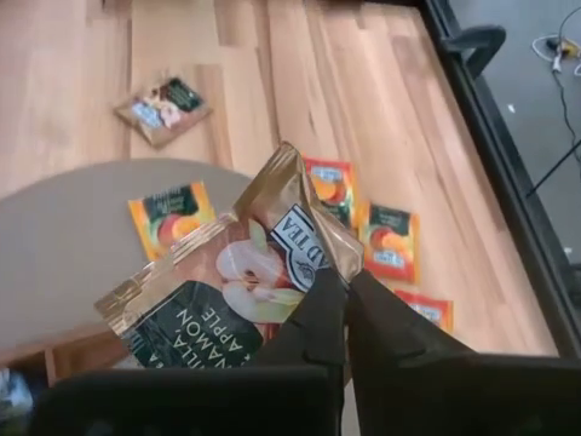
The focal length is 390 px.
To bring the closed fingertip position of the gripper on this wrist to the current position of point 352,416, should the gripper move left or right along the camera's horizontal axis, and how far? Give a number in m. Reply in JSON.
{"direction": "right", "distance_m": 0.036}

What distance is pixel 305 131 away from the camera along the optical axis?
42.3 centimetres

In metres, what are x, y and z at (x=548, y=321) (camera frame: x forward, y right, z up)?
(0.382, 0.259, -0.104)

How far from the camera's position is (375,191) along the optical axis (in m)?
0.408

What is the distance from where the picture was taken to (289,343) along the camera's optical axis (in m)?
0.065

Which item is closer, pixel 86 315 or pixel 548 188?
pixel 86 315

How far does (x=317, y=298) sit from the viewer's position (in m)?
0.085

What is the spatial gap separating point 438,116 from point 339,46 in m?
0.152

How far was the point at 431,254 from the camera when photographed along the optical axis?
389 mm

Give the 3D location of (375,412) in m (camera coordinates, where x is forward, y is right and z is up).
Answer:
(0.072, 0.016, -0.036)

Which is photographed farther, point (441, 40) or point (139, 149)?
point (441, 40)

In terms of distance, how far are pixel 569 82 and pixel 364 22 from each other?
2110 millimetres

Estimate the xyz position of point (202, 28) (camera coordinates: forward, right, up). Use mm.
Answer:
(456, -101, 219)

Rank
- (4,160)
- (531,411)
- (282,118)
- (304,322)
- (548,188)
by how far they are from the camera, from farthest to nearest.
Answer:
(548,188) → (282,118) → (4,160) → (304,322) → (531,411)

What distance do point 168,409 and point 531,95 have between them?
235.2 centimetres

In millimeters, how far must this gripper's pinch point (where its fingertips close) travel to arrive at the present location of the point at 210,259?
42

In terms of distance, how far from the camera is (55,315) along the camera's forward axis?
0.296 metres

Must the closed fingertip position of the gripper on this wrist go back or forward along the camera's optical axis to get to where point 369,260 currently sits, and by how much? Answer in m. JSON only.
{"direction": "forward", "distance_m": 0.258}

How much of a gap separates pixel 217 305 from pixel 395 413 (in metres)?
0.069

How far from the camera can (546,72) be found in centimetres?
204.7

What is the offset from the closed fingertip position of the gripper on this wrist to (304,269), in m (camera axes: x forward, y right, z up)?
(0.008, -0.010, 0.004)

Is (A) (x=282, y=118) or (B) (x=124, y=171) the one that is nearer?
(B) (x=124, y=171)

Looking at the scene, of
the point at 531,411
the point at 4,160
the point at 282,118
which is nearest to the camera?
the point at 531,411

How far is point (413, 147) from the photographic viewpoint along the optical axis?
1.465 feet

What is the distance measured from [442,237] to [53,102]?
0.402 metres

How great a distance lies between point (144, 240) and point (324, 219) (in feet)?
0.817

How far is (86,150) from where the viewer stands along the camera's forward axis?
36.0cm
